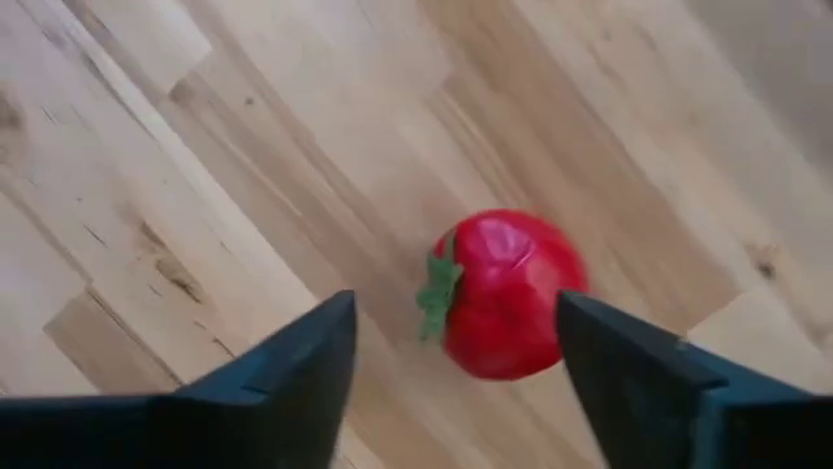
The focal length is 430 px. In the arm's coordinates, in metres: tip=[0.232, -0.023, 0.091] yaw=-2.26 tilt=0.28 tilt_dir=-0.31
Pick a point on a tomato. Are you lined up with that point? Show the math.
Tomato: pixel (506, 296)
Spot straight below the gripper: (467, 278)
Error right in the image ≈ 0.014 m
Error up in the image ≈ -0.006 m
Image right, in the arm's axes = (cos(yaw), sin(yaw)) = (cos(-2.26), sin(-2.26)) = (-0.636, -0.772)
Image up, in the arm's axes = (-sin(yaw), cos(yaw)) = (0.772, -0.636)
Move = error right × image right + error up × image up = 0.014 × (-0.636, -0.772) + (-0.006) × (0.772, -0.636) = (-0.014, -0.007) m
Goal = tip + move = (0.232, -0.023) + (-0.014, -0.007) = (0.218, -0.030) m
Length of the move = √((-0.014)² + (-0.007)²) = 0.016 m
Lined up (within 0.02 m)? 0.016 < 0.02, so yes
